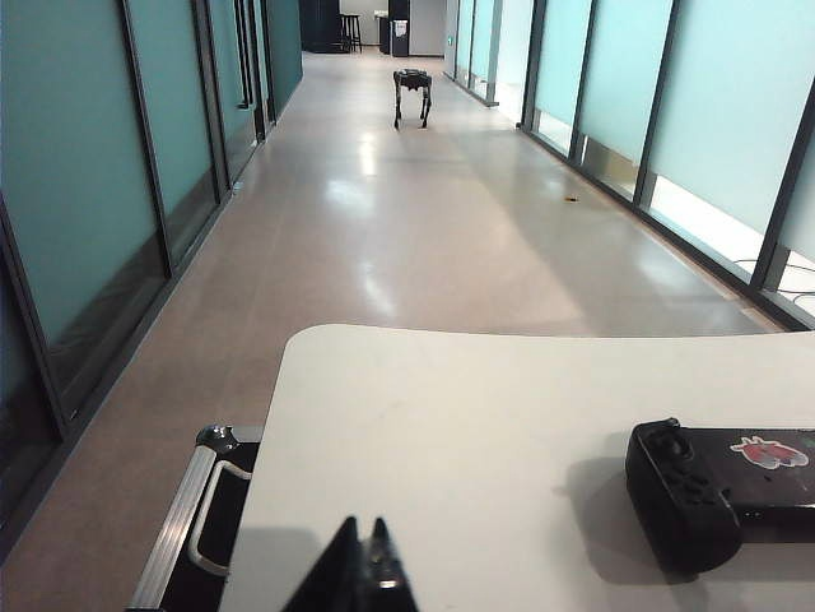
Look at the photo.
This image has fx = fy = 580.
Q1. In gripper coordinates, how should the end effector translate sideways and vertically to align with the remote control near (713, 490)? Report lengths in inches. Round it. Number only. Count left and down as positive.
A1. -8, 8

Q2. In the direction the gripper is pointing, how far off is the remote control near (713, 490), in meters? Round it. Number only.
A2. 0.20

